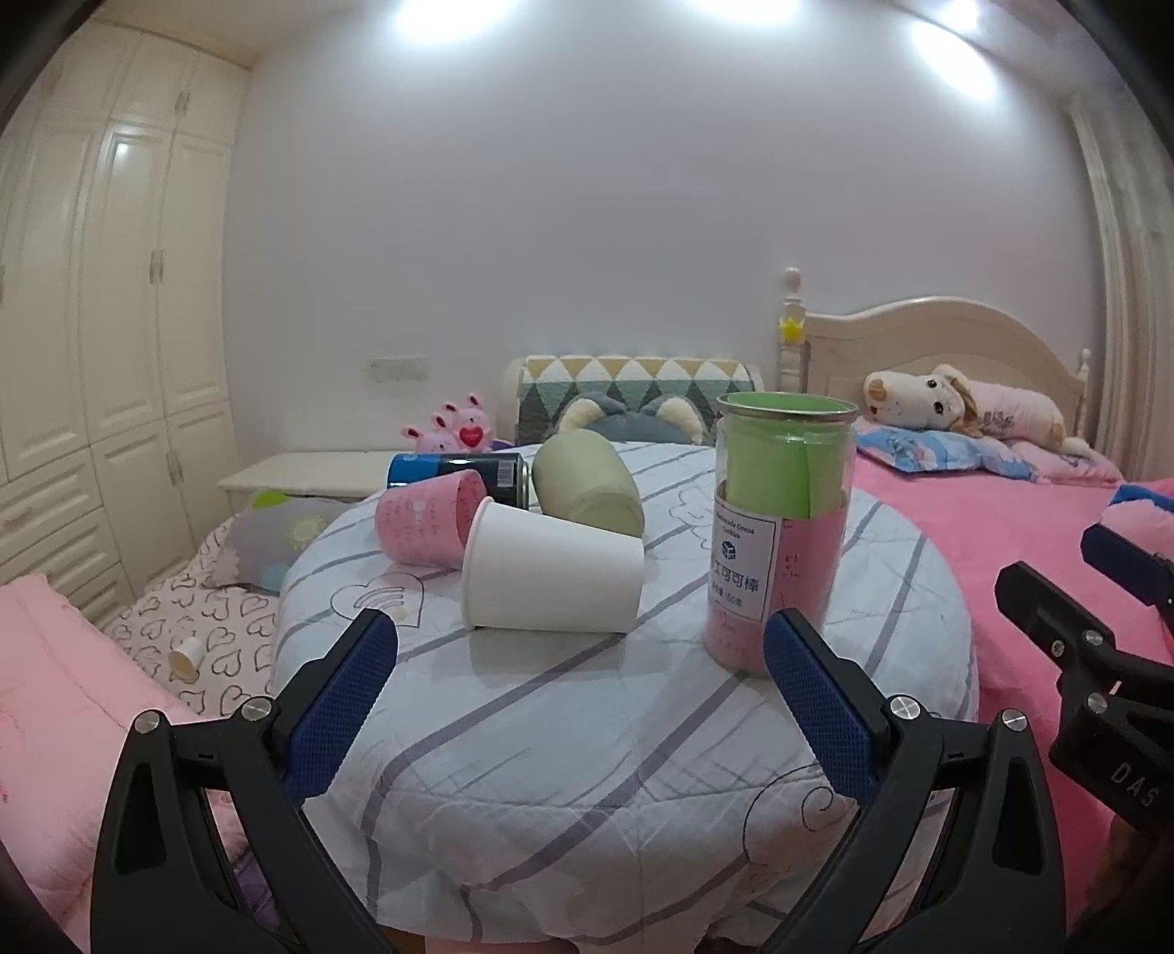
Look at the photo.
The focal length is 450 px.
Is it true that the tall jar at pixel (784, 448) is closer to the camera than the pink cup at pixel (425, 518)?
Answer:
Yes.
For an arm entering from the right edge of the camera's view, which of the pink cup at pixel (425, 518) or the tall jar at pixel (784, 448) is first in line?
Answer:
The tall jar.
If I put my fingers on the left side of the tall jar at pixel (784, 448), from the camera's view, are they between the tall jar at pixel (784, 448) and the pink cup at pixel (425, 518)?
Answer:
Yes.
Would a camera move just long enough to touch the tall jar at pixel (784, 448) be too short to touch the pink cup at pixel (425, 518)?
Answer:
Yes.
